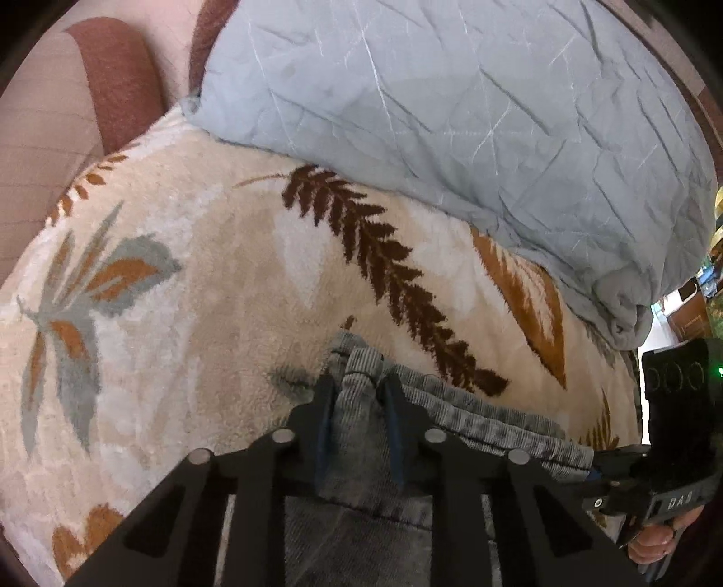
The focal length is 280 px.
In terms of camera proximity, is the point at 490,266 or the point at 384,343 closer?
the point at 384,343

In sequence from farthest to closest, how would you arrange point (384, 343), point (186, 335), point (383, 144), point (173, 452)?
point (383, 144) → point (384, 343) → point (186, 335) → point (173, 452)

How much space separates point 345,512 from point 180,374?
0.349ft

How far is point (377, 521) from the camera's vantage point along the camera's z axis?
104 millimetres

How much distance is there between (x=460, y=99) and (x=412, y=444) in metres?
0.220

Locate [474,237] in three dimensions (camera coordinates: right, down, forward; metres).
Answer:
(0.099, -0.062, 0.216)

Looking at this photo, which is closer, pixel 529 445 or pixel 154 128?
pixel 529 445

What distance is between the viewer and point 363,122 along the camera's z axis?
0.177 meters

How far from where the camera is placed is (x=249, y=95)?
0.147m

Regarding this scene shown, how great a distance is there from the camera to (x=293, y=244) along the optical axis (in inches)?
6.95

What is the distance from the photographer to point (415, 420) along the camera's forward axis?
8.9 cm

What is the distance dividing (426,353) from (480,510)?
118 mm

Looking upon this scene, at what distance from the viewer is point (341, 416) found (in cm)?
10.9

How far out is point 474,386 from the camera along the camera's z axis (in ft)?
0.515

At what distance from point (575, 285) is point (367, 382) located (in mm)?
249

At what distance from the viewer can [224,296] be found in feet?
0.486

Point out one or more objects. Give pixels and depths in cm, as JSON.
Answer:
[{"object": "pale blue quilt", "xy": [452, 113], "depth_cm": 16.0}, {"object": "leaf-patterned fleece blanket", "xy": [204, 280], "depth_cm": 14.8}, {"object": "grey denim pants", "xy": [362, 519], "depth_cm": 10.4}]

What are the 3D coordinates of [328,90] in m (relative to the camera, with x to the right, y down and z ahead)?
(-0.020, -0.156, 0.151)
